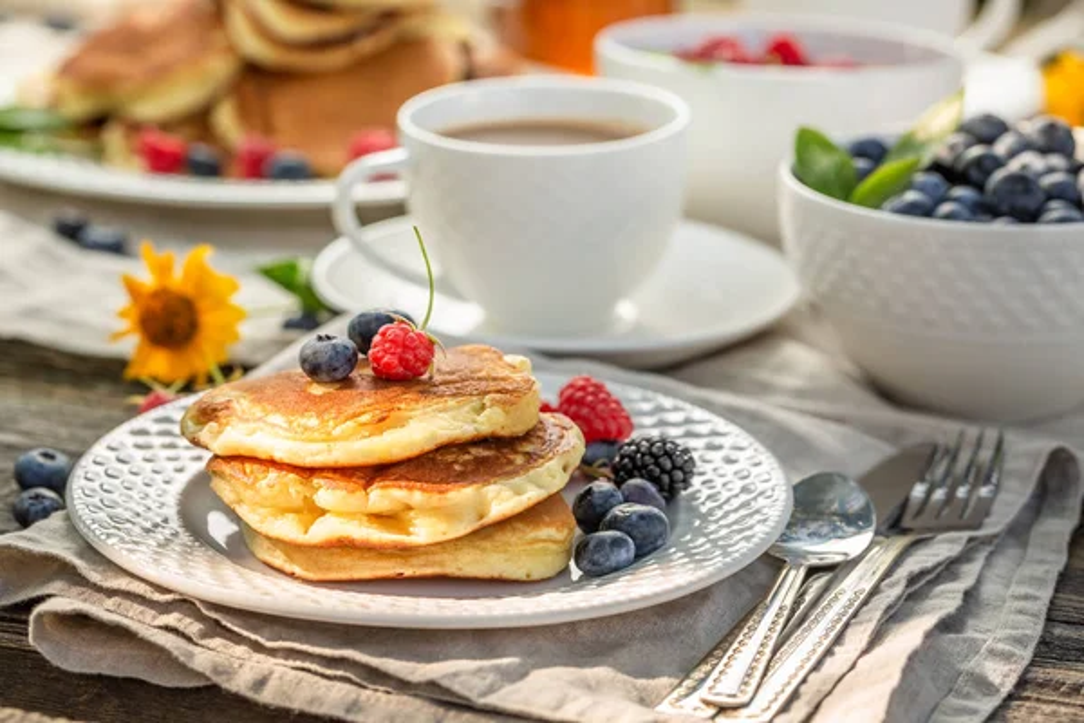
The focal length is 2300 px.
Q1. How far is the white plate seen at 214,559 from me, looking through this camera? Use a full sentence.
A1. Relative to the camera, the white plate seen at 214,559 sits at a depth of 60.1 centimeters.

Q2. between the spot at pixel 353,512 and the white coffee cup seen at 533,199 which is further from camera
Use a full sentence.
A2. From the camera's viewpoint, the farther of the spot at pixel 353,512 and the white coffee cup seen at 533,199 is the white coffee cup seen at 533,199.

Q3. Which is closer to where the photo was taken from, the spot at pixel 98,579 or the spot at pixel 656,165? Use a full sentence.
A3. Of the spot at pixel 98,579 and the spot at pixel 656,165, the camera is closer to the spot at pixel 98,579.

